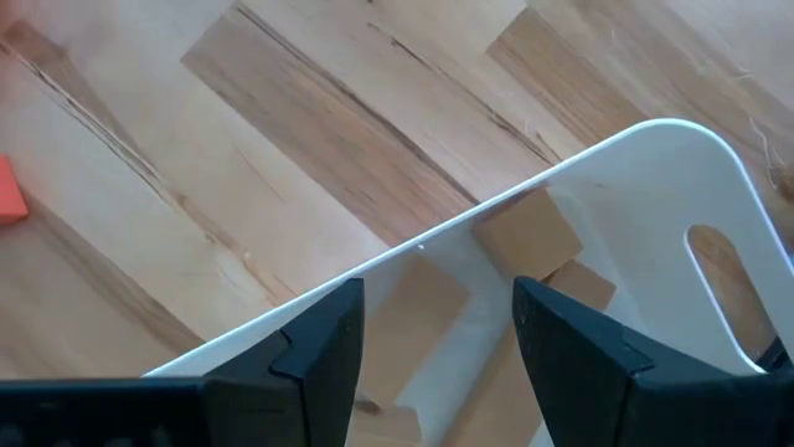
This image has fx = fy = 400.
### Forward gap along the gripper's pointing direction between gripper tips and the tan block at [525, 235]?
About 2.4 inches.

